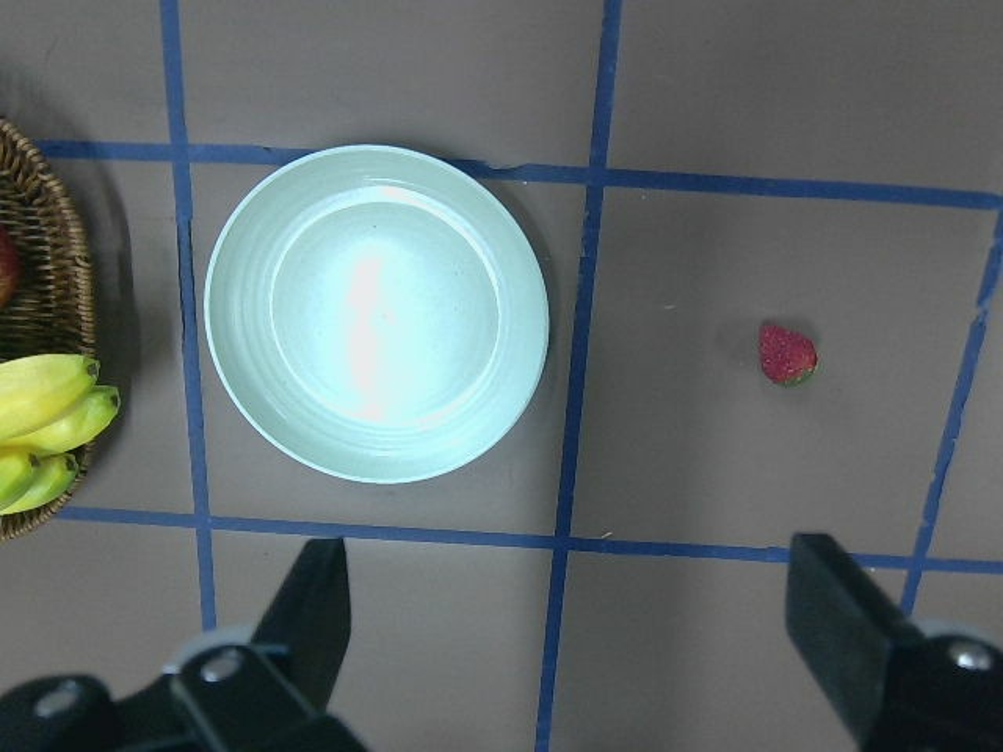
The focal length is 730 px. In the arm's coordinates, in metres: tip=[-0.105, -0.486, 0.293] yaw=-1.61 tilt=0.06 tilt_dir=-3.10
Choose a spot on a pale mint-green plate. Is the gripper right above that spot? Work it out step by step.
Pale mint-green plate: pixel (378, 325)
Where the gripper would land: (541, 315)
Error right in the image ≈ -0.097 m
Error up in the image ≈ -0.007 m
Image right, in the arm's axes = (cos(yaw), sin(yaw)) = (cos(-1.61), sin(-1.61)) = (-0.039, -0.999)
Image up, in the arm's axes = (-sin(yaw), cos(yaw)) = (0.999, -0.039)
Move = error right × image right + error up × image up = -0.097 × (-0.039, -0.999) + (-0.007) × (0.999, -0.039) = (-0.003, 0.097) m
Goal = tip + move = (-0.105, -0.486) + (-0.003, 0.097) = (-0.108, -0.389) m
Length of the move = √((-0.003)² + 0.097²) = 0.097 m
Lined up (within 0.02 m)? 0.097 ≥ 0.02, so no
